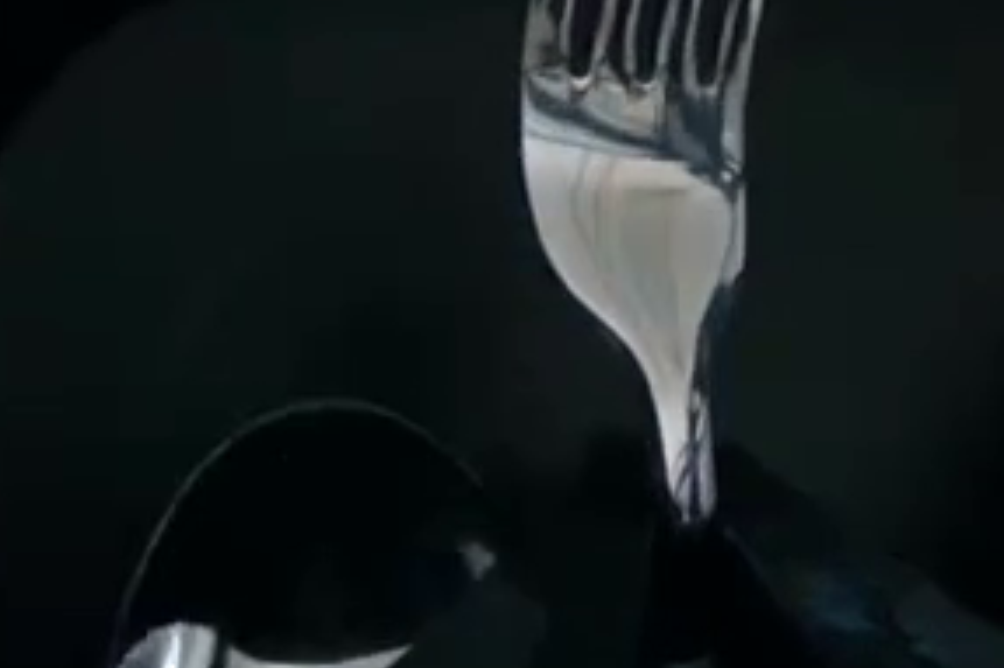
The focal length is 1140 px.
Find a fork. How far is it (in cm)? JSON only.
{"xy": [631, 57], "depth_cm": 10.6}
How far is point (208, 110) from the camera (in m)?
0.109
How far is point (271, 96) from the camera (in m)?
0.112
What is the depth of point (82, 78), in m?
0.105
